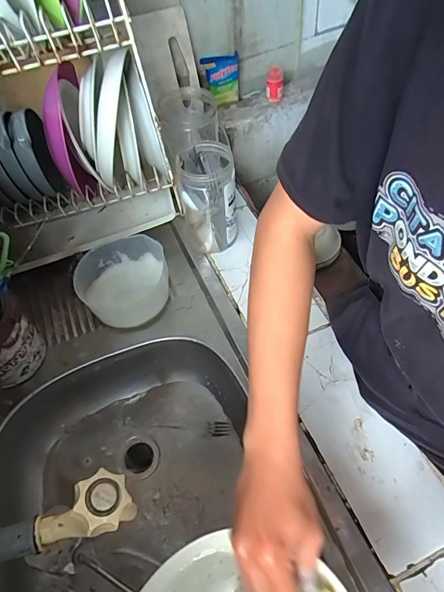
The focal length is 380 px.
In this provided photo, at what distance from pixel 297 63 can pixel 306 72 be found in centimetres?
3.8

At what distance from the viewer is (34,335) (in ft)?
1.887

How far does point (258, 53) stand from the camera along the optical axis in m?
0.944

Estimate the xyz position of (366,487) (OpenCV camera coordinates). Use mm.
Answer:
(177, 235, 461)

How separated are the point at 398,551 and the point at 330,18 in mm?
1133

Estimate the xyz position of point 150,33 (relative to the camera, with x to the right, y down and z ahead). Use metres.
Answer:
(-0.153, -0.564, 0.809)

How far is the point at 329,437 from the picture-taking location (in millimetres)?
496

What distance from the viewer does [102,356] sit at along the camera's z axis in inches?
23.70

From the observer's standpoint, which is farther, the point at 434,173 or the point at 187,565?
the point at 187,565

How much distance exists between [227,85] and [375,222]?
0.798 metres

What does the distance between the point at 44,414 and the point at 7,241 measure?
292 mm

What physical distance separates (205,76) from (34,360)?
0.754 m

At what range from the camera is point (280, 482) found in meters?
0.316

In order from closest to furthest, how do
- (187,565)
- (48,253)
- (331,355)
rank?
(187,565) < (331,355) < (48,253)

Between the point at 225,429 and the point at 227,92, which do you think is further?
the point at 227,92

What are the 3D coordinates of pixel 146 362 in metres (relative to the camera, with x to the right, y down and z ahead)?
(-0.131, 0.117, 0.660)

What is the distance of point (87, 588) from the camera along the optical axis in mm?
515

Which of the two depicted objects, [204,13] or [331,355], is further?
[204,13]

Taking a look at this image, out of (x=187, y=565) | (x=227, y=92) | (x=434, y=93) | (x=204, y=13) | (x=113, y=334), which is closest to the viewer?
(x=434, y=93)

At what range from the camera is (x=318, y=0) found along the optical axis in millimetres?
917

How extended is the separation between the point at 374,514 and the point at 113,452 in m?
0.397

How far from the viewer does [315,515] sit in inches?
12.21

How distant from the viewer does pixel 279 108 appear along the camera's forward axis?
970 mm
